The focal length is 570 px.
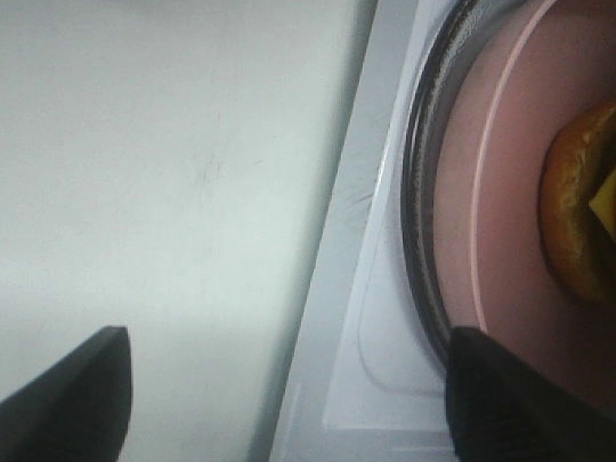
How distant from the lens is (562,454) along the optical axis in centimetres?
8.0

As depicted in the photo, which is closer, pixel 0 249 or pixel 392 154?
pixel 0 249

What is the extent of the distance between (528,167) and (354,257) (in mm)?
108

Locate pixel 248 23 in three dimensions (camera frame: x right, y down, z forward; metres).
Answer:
(-0.026, -0.090, 0.245)

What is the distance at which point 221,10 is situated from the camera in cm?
23.7

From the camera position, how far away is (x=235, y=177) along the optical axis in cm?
25.0

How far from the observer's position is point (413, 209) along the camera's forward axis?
9.34 inches

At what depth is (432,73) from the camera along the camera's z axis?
0.769 ft

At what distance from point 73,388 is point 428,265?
175 mm

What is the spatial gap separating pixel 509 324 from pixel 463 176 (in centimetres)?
9.6

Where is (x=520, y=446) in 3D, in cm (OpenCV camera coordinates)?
(3.4, 3.4, 9.3)

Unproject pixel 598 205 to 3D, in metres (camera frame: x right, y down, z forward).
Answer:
(0.126, -0.011, 0.253)

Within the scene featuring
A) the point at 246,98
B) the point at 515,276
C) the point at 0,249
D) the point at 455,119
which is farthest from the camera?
the point at 515,276

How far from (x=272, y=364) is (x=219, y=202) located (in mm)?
83

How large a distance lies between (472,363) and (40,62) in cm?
17.5

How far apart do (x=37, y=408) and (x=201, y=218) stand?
163 mm

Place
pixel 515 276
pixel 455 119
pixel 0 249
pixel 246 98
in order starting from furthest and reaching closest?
1. pixel 515 276
2. pixel 246 98
3. pixel 455 119
4. pixel 0 249

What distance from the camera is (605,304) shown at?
1.005 ft

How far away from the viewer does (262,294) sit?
0.265 m

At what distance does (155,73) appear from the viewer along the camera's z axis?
0.733 feet

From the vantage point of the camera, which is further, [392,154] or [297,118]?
[297,118]

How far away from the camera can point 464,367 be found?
11.4 centimetres

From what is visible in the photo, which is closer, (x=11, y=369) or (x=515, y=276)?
(x=11, y=369)
